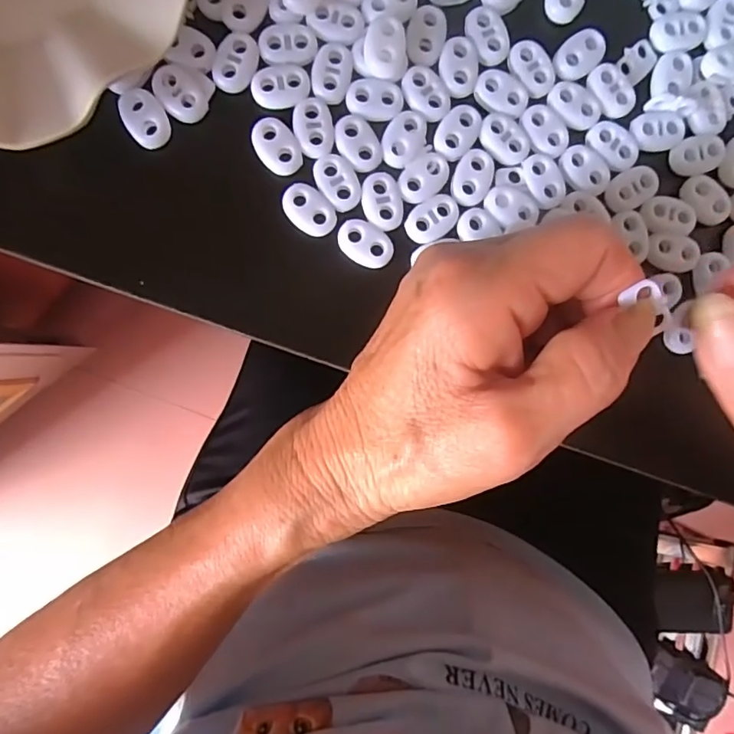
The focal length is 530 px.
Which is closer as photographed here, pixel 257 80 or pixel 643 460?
pixel 257 80

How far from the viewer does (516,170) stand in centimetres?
21.6

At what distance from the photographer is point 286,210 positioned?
0.679ft

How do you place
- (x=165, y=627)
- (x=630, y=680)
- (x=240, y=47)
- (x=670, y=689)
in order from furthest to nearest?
(x=670, y=689)
(x=630, y=680)
(x=240, y=47)
(x=165, y=627)

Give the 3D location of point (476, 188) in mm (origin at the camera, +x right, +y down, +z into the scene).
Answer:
(44, -72, 213)

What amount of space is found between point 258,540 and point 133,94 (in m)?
0.173

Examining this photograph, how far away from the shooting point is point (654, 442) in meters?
0.228

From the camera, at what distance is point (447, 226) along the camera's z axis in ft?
0.695

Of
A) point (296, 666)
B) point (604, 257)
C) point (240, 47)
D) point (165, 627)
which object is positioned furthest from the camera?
point (296, 666)

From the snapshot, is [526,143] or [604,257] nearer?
[604,257]

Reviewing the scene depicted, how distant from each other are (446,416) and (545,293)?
0.142 feet

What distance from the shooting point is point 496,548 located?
0.337m

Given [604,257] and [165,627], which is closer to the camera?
[604,257]

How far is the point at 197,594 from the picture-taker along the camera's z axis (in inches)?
6.98

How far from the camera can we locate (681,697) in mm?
645

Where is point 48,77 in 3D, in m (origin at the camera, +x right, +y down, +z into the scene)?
(-0.114, -0.104, 0.189)

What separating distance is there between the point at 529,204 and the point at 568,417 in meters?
0.108

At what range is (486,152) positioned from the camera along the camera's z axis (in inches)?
8.39

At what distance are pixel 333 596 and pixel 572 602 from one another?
0.507 ft

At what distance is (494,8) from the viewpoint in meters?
0.213

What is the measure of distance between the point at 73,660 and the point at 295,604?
11.6 cm

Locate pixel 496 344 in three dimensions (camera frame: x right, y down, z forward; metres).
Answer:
(0.035, -0.006, 0.143)

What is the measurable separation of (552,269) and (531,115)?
105 millimetres
